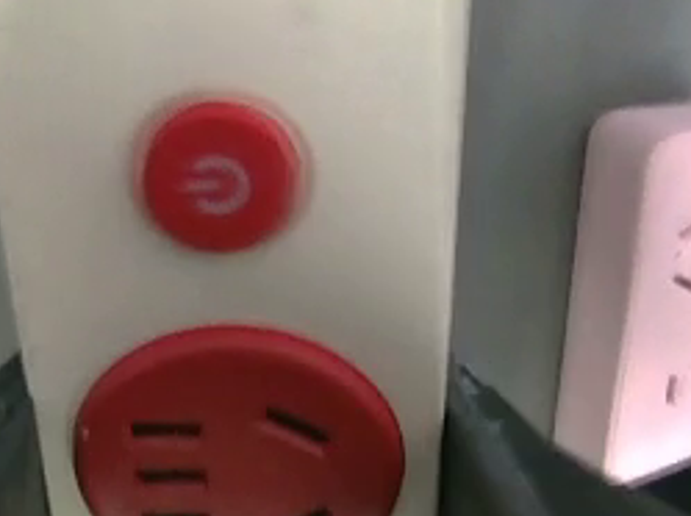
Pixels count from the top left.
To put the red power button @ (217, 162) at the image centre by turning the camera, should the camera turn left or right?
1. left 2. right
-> 1
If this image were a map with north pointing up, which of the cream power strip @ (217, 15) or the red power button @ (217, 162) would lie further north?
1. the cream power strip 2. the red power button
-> 1
